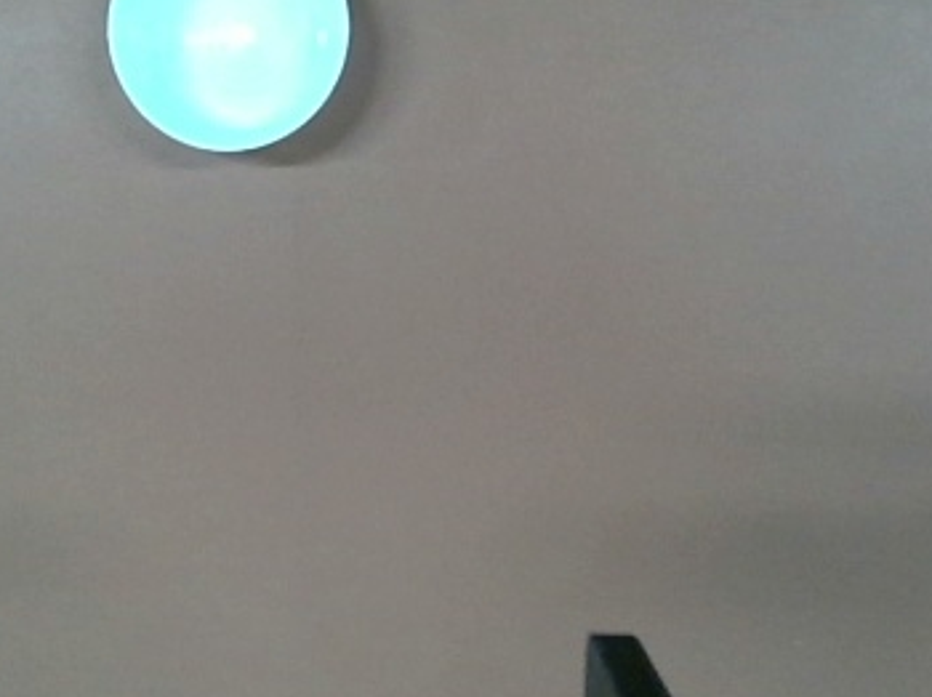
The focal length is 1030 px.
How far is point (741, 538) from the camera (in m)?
0.554
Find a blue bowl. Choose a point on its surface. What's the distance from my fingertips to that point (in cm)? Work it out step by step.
Where the fingertips would meet: pixel (293, 655), depth ≈ 16.4 cm
Blue bowl: pixel (227, 25), depth ≈ 54.6 cm
Forward = object depth − fingertip depth = 54.6 − 16.4 = 38.2 cm
Right of the fingertips ≈ -6.0 cm
Down from the fingertips ≈ -19.5 cm
Straight-line distance = √(forward² + right² + down²) = √(38.2² + (-6.0)² + (-19.5)²) = 43.3 cm
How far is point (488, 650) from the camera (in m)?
0.572
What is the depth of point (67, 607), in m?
0.592
